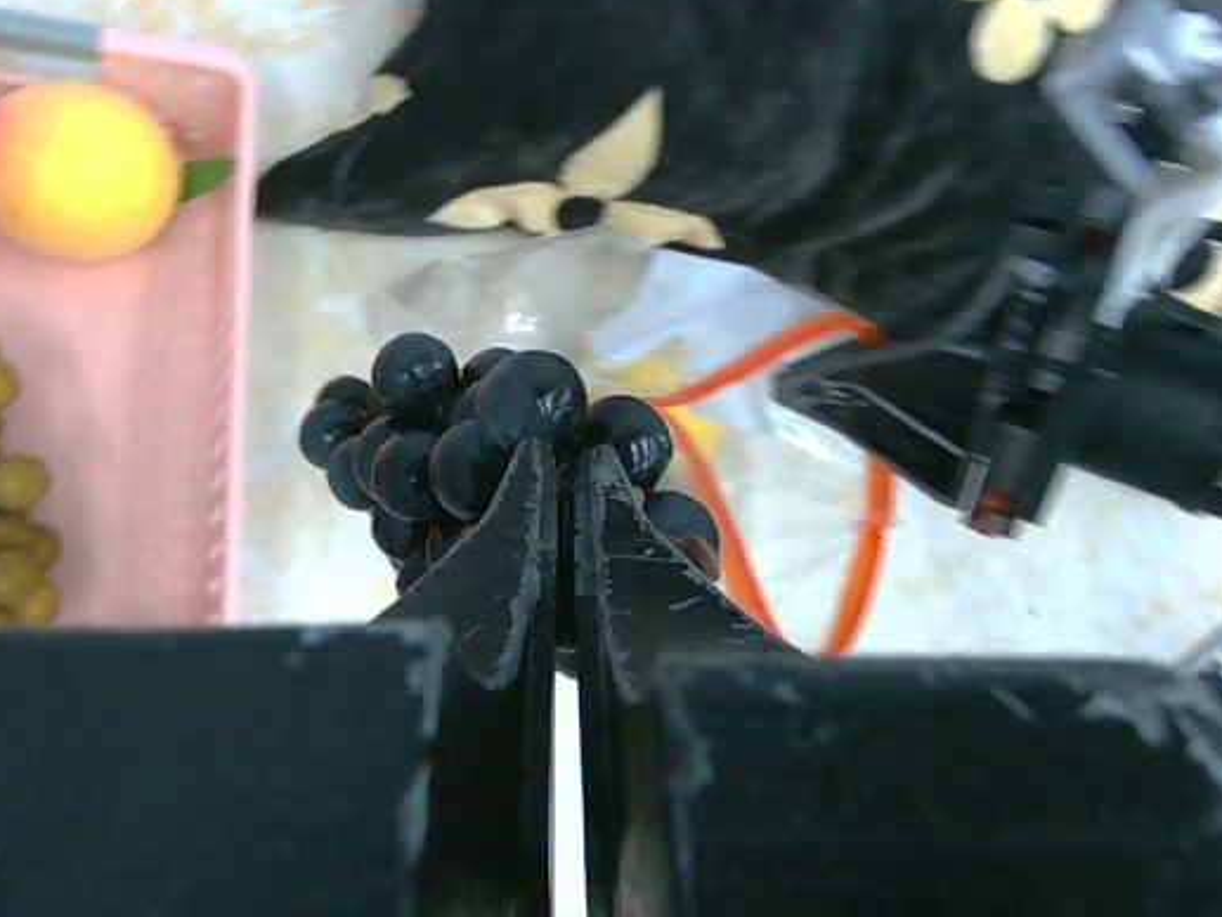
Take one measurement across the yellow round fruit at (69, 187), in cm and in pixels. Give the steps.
Real span ≈ 7.6 cm
Endpoints: (69, 81), (69, 258)
Span in the image = 258 − 81 = 177 px
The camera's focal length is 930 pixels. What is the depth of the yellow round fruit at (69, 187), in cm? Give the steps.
Depth = focal length × real span / span in the image = 930 × 7.6 / 177 = 39.9 cm
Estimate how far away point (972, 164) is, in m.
0.49
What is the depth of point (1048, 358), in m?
0.26
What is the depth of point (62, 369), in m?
0.43
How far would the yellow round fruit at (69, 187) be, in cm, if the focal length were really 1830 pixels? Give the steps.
Depth = focal length × real span / span in the image = 1830 × 7.6 / 177 = 78.6 cm
